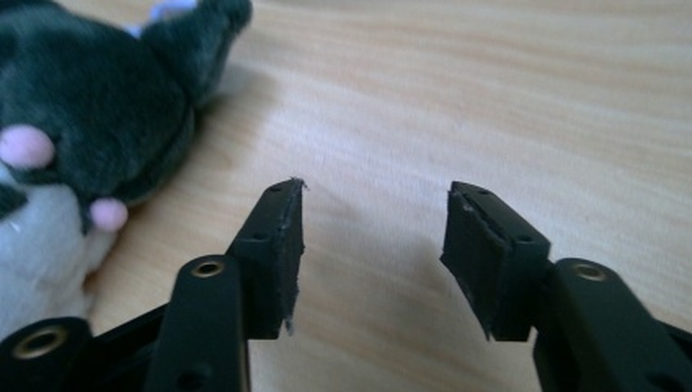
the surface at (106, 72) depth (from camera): 102 millimetres.
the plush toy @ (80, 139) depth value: 99 millimetres.
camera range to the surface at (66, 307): 102 millimetres.
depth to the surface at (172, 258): 119 millimetres.
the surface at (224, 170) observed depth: 131 millimetres.
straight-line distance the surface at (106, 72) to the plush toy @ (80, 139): 21 millimetres.
